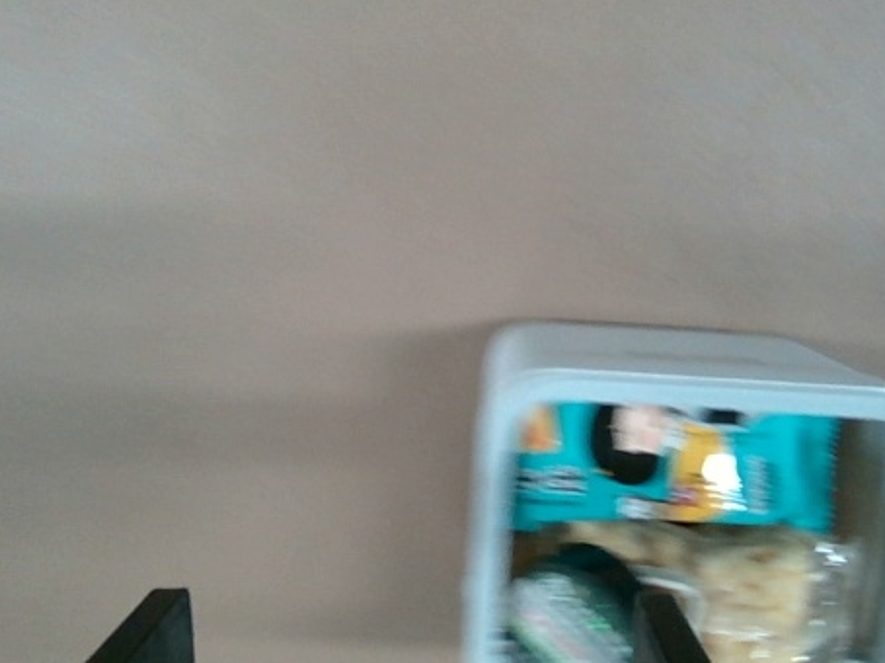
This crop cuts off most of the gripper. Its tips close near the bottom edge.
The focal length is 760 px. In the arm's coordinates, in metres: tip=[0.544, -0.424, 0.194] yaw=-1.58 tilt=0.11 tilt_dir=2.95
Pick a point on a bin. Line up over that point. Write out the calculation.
Bin: pixel (503, 545)
Going straight down, the gripper lands at: (446, 408)
Error right in the picture ≈ 0.022 m
Error up in the picture ≈ -0.016 m
Picture right, in the arm's axes = (cos(yaw), sin(yaw)) = (cos(-1.58), sin(-1.58)) = (-0.009, -1.000)
Picture up, in the arm's axes = (-sin(yaw), cos(yaw)) = (1.000, -0.009)
Move = error right * picture right + error up * picture up = 0.022 * (-0.009, -1.000) + (-0.016) * (1.000, -0.009) = (-0.016, -0.022) m
Target = tip + move = (0.544, -0.424) + (-0.016, -0.022) = (0.528, -0.446) m
Length of the move = sqrt((-0.016)^2 + (-0.022)^2) = 0.027 m
Lined up before the move (within 0.02 m)? 0.027 >= 0.02, so no
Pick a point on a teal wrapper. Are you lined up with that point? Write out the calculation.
Teal wrapper: pixel (673, 467)
Going straight down, the gripper lands at: (446, 408)
Error right in the picture ≈ 0.078 m
Error up in the picture ≈ 0.009 m, after correcting for the viewing angle (in raw pixels, the point is below the landing spot)
Picture right, in the arm's axes = (cos(yaw), sin(yaw)) = (cos(-1.58), sin(-1.58)) = (-0.009, -1.000)
Picture up, in the arm's axes = (-sin(yaw), cos(yaw)) = (1.000, -0.009)
Move = error right * picture right + error up * picture up = 0.078 * (-0.009, -1.000) + 0.009 * (1.000, -0.009) = (0.008, -0.078) m
Target = tip + move = (0.544, -0.424) + (0.008, -0.078) = (0.552, -0.502) m
Length of the move = sqrt(0.008^2 + (-0.078)^2) = 0.078 m
Lined up (within 0.02 m)? 0.078 >= 0.02, so no
